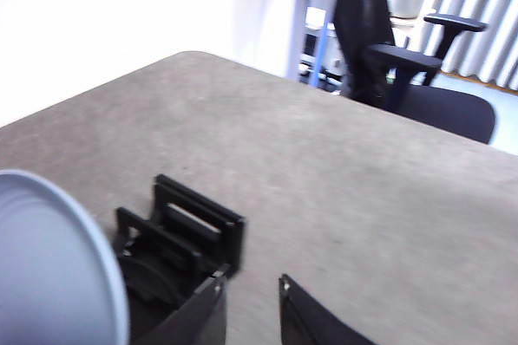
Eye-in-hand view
the blue plate @ 42,273 left-right relation to gripper - Left.
end effector approach offset of the blue plate @ 42,273 - 13.9 cm.
